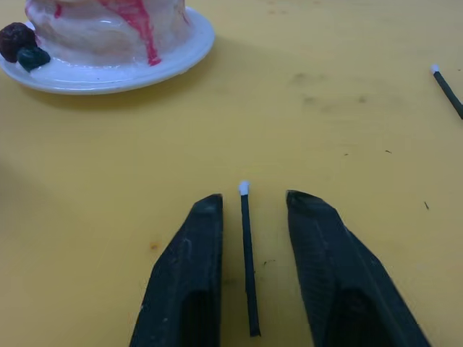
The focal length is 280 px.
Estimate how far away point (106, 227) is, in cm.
9.9
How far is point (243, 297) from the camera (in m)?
0.09
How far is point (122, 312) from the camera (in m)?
0.08
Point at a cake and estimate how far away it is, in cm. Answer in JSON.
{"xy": [89, 32], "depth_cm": 13.3}
